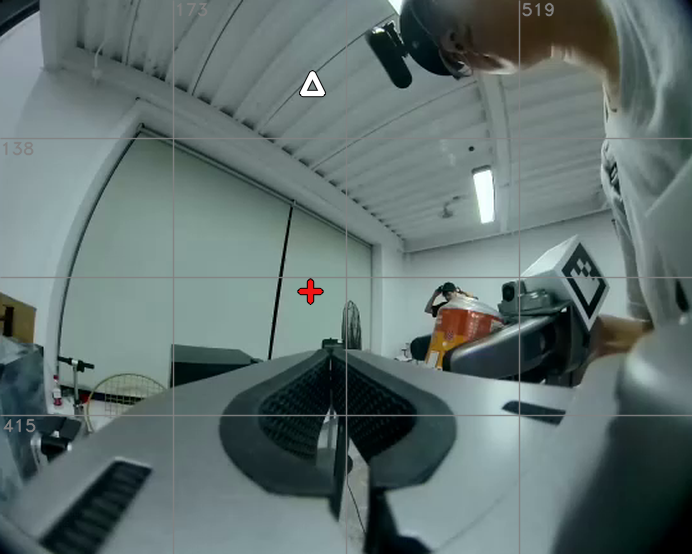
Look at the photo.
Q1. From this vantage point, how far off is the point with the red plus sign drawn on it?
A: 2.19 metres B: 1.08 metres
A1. A

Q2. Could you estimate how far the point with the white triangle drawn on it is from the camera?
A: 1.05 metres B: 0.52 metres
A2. A

